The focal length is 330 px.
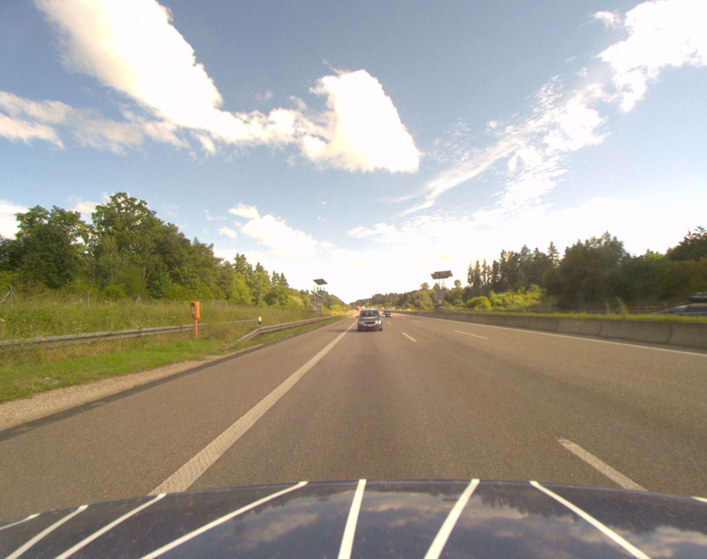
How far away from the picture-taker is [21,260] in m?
41.8

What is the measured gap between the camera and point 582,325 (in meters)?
16.1

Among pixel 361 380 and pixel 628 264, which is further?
pixel 628 264

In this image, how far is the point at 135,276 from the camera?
36622 millimetres

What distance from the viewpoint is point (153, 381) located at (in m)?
8.33

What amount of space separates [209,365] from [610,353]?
12.9m

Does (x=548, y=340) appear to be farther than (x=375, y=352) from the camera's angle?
Yes

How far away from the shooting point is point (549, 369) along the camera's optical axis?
8.06m

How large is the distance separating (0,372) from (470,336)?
57.6 feet

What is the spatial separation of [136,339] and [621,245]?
5713 cm

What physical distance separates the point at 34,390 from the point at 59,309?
11.0 m

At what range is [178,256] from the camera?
69441 mm

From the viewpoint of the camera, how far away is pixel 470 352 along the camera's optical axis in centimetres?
1189

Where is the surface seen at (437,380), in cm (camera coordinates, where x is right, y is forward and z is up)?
(192, 734, -232)

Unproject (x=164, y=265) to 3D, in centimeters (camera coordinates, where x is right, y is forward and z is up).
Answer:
(-3497, 6380, 230)

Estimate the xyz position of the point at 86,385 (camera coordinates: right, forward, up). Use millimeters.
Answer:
(-5929, 7409, -2380)

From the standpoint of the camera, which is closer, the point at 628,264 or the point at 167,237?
the point at 628,264

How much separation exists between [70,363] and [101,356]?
1.17 metres

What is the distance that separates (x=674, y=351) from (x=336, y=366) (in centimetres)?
1091

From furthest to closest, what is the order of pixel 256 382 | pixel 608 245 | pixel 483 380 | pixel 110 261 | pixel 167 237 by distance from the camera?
pixel 167 237
pixel 110 261
pixel 608 245
pixel 256 382
pixel 483 380

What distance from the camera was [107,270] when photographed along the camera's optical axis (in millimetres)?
53115

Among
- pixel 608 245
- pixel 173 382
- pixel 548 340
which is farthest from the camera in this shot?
pixel 608 245

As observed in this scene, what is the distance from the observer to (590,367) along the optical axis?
8.34 m
